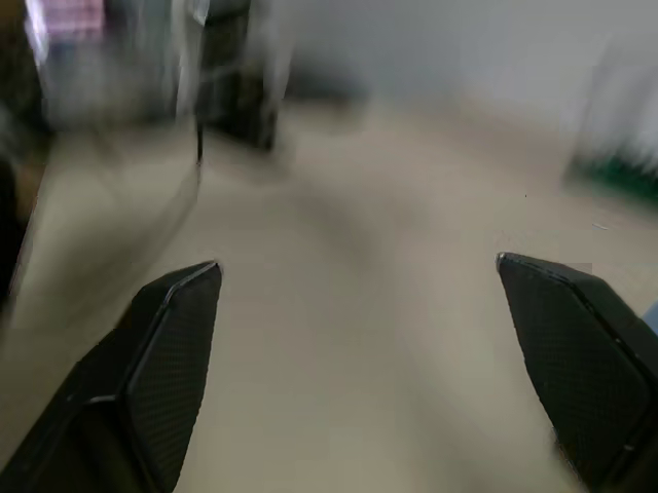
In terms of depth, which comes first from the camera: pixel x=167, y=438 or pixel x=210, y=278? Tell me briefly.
Of pixel x=167, y=438 and pixel x=210, y=278, nearest the camera position is pixel x=167, y=438.
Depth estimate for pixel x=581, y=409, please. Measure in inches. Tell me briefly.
In this image, the depth of pixel x=581, y=409 is roughly 2.8 inches.
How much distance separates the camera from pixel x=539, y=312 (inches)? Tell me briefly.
Looking through the camera, pixel x=539, y=312 is about 3.3 inches away.
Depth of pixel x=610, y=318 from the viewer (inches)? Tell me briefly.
The depth of pixel x=610, y=318 is 2.6 inches.
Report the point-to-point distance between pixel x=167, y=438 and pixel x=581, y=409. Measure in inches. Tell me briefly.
Measured in 3D, the distance from pixel x=167, y=438 to pixel x=581, y=409 is 2.8 inches.
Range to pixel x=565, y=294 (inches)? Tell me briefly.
In this image, the depth of pixel x=565, y=294 is roughly 2.9 inches.
